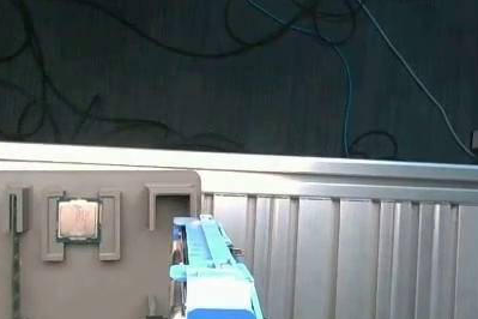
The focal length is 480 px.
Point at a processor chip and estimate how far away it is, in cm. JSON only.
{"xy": [79, 212], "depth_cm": 39.8}
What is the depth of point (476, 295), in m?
0.451
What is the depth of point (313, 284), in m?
0.436
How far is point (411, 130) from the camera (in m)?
1.340
